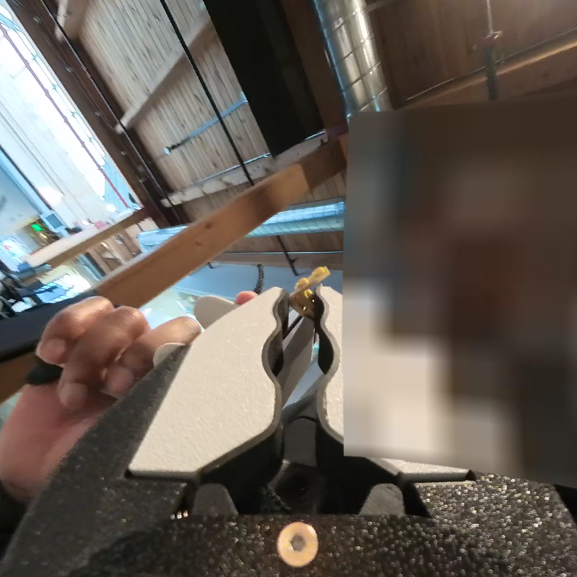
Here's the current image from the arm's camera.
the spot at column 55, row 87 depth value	5.273 metres
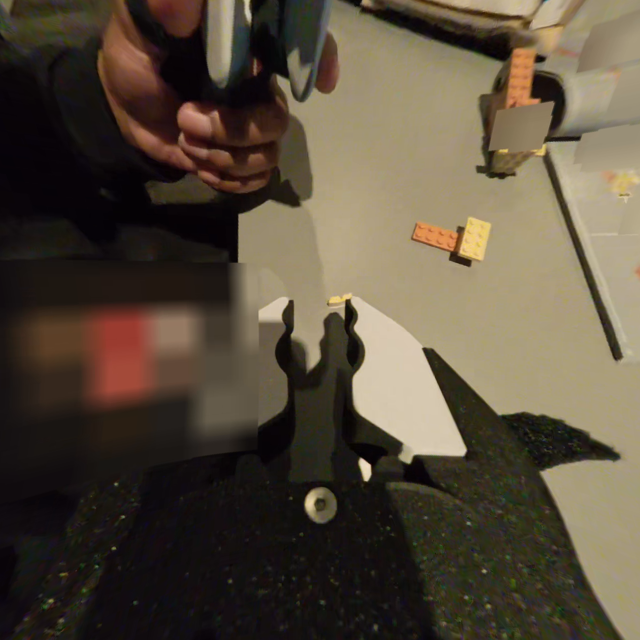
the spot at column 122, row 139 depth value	0.186 metres
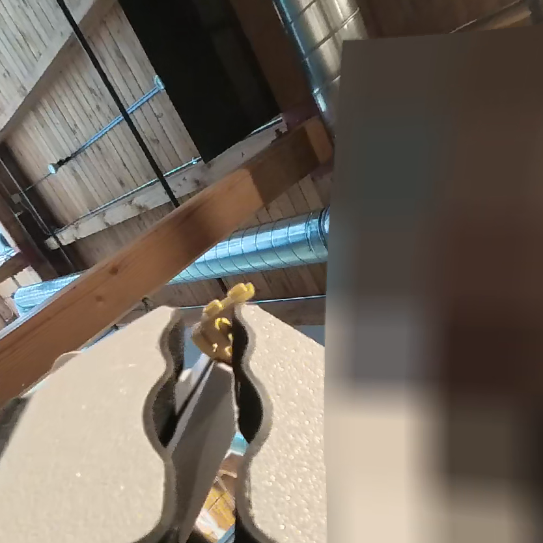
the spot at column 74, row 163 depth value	5.024 metres
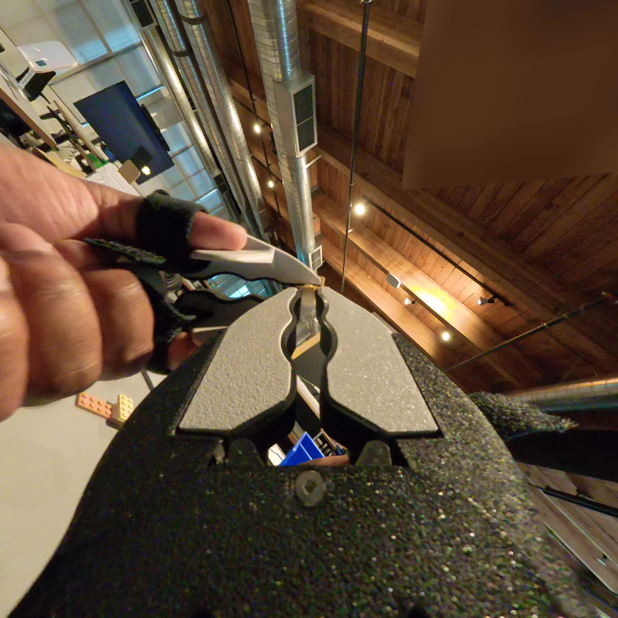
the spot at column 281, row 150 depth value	3.296 metres
